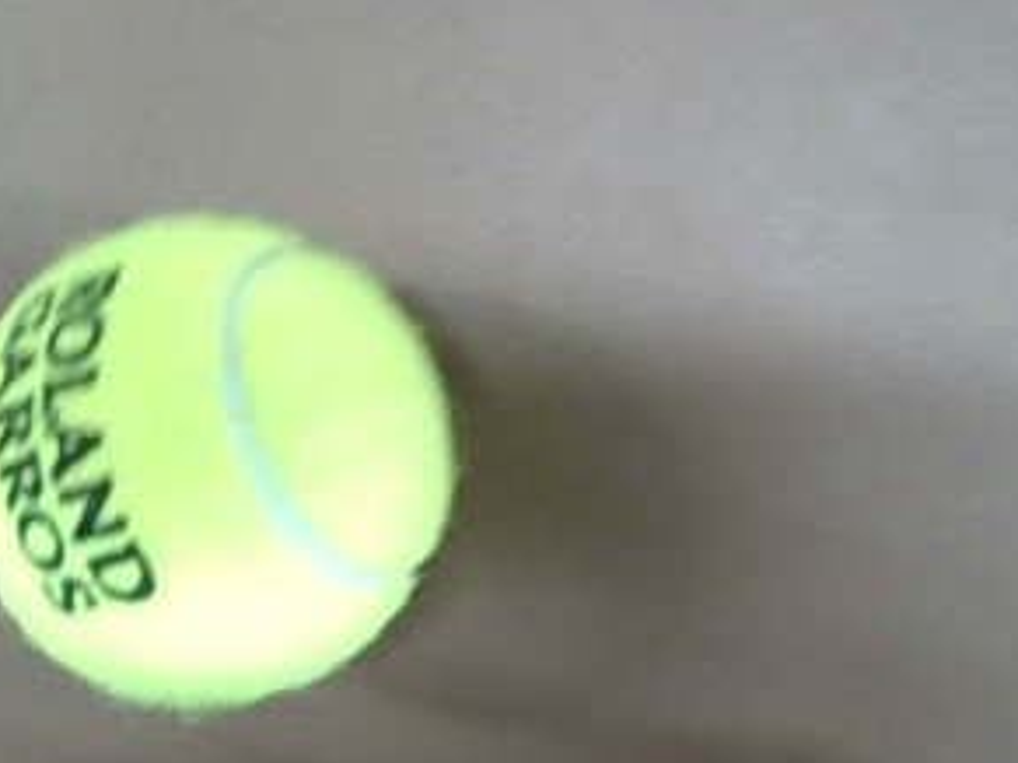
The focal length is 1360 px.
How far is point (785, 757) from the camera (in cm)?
22.0
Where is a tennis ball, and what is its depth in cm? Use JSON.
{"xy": [204, 467], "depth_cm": 15.9}
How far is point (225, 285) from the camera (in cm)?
16.7
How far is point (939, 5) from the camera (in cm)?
20.4
